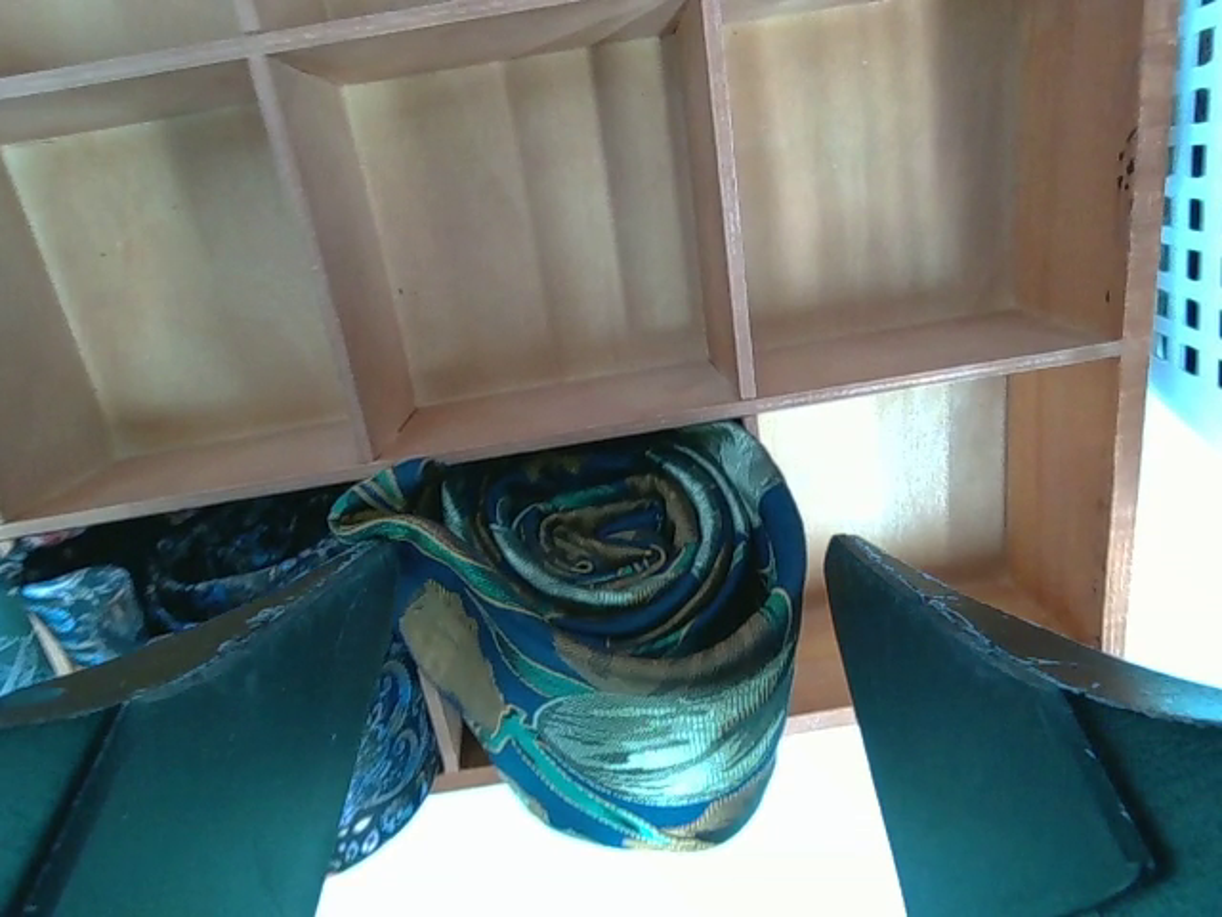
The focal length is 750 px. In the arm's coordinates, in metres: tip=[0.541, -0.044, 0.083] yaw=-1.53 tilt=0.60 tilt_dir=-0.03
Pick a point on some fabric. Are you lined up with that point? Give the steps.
Fabric: at (604, 612)
Going straight down, the gripper lands at: (605, 523)
Gap right in the picture ≈ -0.001 m
Gap up in the picture ≈ -0.010 m
Picture right, in the arm's axes = (cos(yaw), sin(yaw)) = (cos(-1.53), sin(-1.53)) = (0.041, -0.999)
Picture up, in the arm's axes = (-sin(yaw), cos(yaw)) = (0.999, 0.041)
Move = gap right * picture right + gap up * picture up = -0.001 * (0.041, -0.999) + (-0.010) * (0.999, 0.041) = (-0.010, 0.001) m
Goal = tip + move = (0.541, -0.044) + (-0.010, 0.001) = (0.531, -0.043) m
Length of the move = sqrt((-0.010)^2 + 0.001^2) = 0.010 m
Lined up (within 0.02 m)? 0.010 < 0.02, so yes
